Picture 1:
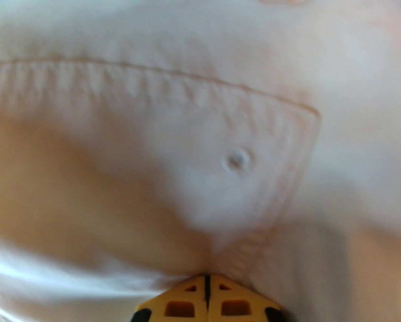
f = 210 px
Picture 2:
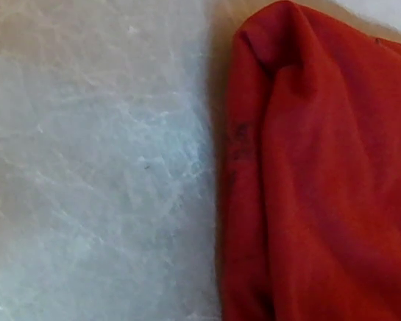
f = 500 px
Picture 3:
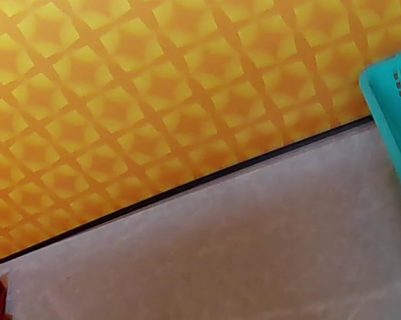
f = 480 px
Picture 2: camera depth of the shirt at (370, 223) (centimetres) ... 19.4
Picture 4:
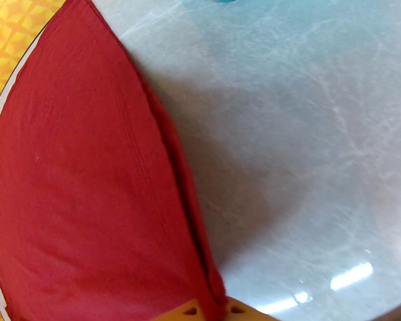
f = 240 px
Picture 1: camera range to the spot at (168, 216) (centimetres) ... 7.7
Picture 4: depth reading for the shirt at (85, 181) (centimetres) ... 19.9
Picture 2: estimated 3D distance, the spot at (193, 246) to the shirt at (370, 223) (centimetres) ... 7.7
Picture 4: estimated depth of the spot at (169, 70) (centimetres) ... 18.8
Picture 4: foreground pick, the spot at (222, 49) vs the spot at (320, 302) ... spot at (320, 302)
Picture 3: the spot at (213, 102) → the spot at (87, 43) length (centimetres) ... 18.7
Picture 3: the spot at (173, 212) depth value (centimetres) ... 69.9
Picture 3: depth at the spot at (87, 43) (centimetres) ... 56.0
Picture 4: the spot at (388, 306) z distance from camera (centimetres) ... 10.2
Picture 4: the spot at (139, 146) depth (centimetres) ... 18.1
